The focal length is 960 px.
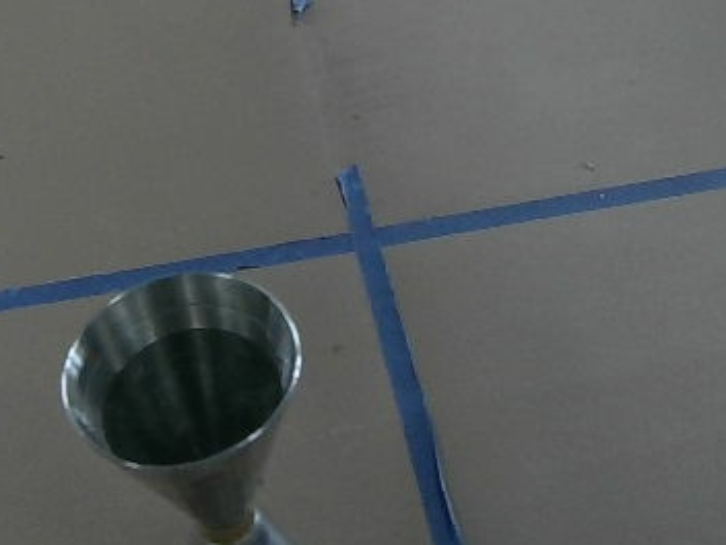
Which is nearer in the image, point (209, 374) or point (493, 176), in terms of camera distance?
point (209, 374)

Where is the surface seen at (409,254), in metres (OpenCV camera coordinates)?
(0.018, -0.007, 0.367)

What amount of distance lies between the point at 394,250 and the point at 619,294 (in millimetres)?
84

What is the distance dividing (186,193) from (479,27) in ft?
0.55

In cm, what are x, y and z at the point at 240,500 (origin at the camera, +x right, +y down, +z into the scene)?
(-2.7, 5.1, 21.6)

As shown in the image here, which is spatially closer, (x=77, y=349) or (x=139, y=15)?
(x=77, y=349)

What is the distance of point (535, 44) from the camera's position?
1.473 ft

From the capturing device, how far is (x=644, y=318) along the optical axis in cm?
34.4

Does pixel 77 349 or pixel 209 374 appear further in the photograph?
pixel 209 374

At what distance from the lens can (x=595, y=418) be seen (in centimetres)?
31.9

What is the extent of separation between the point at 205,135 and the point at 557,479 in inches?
8.29

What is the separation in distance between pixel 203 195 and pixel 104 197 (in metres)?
0.04

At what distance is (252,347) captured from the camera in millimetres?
213

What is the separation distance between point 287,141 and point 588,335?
15.3 centimetres

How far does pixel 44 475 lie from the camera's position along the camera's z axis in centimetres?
31.0

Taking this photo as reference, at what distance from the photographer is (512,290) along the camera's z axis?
1.162 ft

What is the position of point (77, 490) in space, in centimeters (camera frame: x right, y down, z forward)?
(-9.1, 6.9, 30.6)

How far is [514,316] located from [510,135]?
0.10m

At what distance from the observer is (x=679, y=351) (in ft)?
1.10

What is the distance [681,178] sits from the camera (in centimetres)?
38.9

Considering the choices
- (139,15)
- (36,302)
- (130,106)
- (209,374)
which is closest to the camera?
(209,374)

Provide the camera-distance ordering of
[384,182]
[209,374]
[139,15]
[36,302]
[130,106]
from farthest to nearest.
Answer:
[139,15], [130,106], [384,182], [36,302], [209,374]

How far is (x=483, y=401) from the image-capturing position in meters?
0.32
